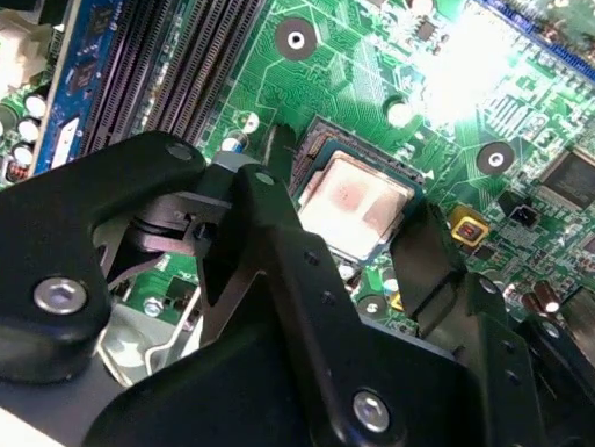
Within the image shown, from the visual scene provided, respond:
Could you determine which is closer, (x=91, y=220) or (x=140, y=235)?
(x=91, y=220)

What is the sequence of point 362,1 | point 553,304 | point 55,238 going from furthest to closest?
point 553,304 > point 362,1 > point 55,238

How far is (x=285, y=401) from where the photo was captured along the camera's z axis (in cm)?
6.6

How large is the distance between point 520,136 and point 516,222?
3.3cm

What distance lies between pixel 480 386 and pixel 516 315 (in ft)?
0.390

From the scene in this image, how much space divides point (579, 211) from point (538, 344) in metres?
0.071

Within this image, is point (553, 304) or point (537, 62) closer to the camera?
point (537, 62)

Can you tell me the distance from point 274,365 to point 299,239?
0.087 ft

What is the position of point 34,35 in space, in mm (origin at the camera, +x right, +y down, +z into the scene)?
(-70, -50, 123)

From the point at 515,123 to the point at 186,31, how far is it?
10.4 cm

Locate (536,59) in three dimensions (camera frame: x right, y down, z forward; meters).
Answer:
(0.071, -0.049, 0.131)

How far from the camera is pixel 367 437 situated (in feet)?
0.194

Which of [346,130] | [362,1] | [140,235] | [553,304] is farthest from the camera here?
[553,304]

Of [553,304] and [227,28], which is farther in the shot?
[553,304]

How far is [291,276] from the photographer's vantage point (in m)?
0.080

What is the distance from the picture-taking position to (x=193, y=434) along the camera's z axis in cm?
5.7

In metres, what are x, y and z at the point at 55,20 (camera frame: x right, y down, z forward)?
(-0.062, -0.052, 0.119)

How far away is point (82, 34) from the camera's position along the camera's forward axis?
10.8cm

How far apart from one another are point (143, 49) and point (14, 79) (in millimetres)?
34

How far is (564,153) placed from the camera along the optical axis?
14.5 cm

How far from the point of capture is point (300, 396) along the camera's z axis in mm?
67

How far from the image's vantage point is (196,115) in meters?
0.143

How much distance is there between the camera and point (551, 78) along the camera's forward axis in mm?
134
